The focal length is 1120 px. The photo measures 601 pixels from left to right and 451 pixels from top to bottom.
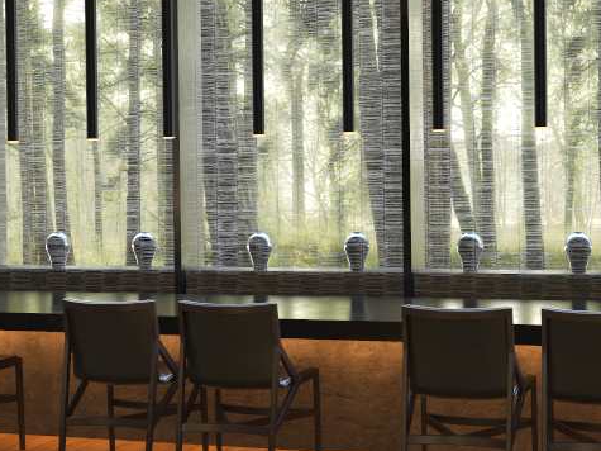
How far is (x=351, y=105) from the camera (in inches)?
216

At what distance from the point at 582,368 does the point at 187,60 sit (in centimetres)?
374

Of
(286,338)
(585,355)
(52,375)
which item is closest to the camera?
(585,355)

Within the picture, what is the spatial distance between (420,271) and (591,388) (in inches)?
92.0

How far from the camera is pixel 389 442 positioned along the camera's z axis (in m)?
5.48

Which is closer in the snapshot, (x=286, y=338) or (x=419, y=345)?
(x=419, y=345)

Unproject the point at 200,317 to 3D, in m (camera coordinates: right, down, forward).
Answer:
(-0.43, 0.40, 4.93)

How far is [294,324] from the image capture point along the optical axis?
207 inches

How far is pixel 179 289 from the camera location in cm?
716

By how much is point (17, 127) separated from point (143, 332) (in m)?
1.71

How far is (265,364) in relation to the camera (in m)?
4.89

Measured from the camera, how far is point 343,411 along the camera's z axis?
5.55m

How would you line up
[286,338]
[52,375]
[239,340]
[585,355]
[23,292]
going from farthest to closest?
[23,292]
[52,375]
[286,338]
[239,340]
[585,355]

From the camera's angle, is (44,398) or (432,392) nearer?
(432,392)

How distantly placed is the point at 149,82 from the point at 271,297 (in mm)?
15869

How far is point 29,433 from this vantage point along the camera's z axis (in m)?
6.16

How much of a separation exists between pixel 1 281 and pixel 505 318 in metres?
4.26

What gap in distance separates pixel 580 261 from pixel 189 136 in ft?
8.53

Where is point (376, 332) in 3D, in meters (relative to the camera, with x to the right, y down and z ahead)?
(0.35, 0.49, 5.12)

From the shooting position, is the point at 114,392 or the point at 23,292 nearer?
the point at 114,392

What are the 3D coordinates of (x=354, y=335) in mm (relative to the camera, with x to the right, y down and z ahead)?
(252, 503, 5160)

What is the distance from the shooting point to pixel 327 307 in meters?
5.73

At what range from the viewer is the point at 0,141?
789 cm
